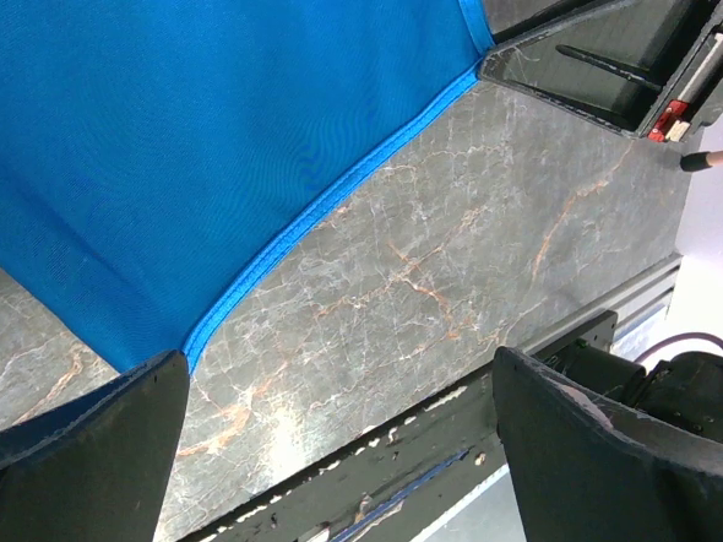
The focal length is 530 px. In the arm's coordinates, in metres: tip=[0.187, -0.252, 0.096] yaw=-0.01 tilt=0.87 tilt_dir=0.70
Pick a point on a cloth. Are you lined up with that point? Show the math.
Cloth: at (135, 137)
Spot straight below the gripper: (199, 290)
Error right in the image ≈ -0.018 m
Error up in the image ≈ 0.058 m
Image right, in the arm's axes = (cos(yaw), sin(yaw)) = (cos(-0.01), sin(-0.01)) = (1.000, -0.010)
Image up, in the arm's axes = (-sin(yaw), cos(yaw)) = (0.010, 1.000)
Move = error right × image right + error up × image up = -0.018 × (1.000, -0.010) + 0.058 × (0.010, 1.000) = (-0.017, 0.058) m
Goal = tip + move = (0.187, -0.252) + (-0.017, 0.058) = (0.170, -0.194) m
Length of the move = √((-0.017)² + 0.058²) = 0.060 m
Lined up (within 0.02 m)? 0.060 ≥ 0.02, so no
